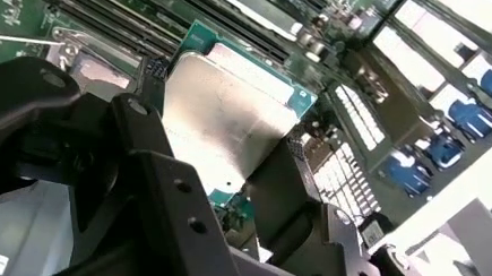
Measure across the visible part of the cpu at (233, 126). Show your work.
Actual size: about 4.3 cm
Edges: (165, 85), (271, 149)
Apparent size = sqrt((271 - 165)^2 + (149 - 85)^2) = 124 px
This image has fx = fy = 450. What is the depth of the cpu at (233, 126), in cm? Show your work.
Depth = focal length * actual size / apparent size = 450 * 4.3 / 124 = 15.6 cm
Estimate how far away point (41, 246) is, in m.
0.335
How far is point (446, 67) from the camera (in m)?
0.237
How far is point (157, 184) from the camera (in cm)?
8.7
